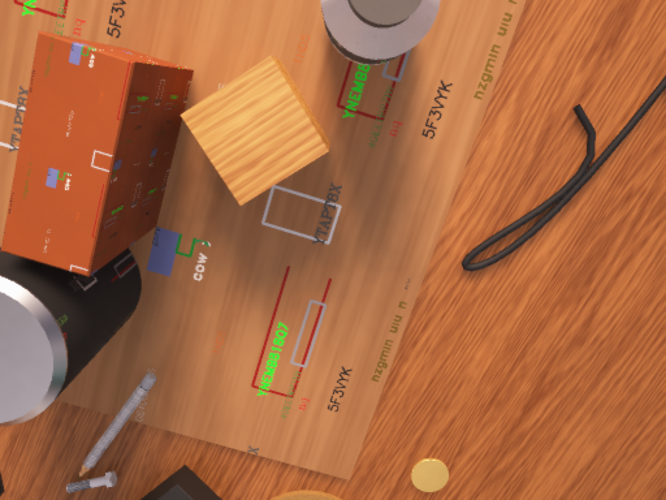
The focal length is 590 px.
Input: Is it the pencil seen at column 117, row 422 or the bottle seen at column 377, row 26 that's farther from the camera?
Output: pencil
Input: Judge whether the spot at column 191, row 30 lies more than 58 centimeters away from the camera. Return a boolean.
Output: False
Input: Are the camera and the spot at column 148, row 275 less than 20 centimeters apart? Return a boolean.
Output: False
Input: Report the depth value at the can seen at column 56, row 326. In centimetres, please. Just the number.
Output: 25.3
Input: depth from camera for the box seen at column 93, row 151
In centimetres, please. Just the number.
Output: 24.0
Input: The block seen at column 256, row 129 — depth? In centimetres, please. Just the number.
Output: 28.4
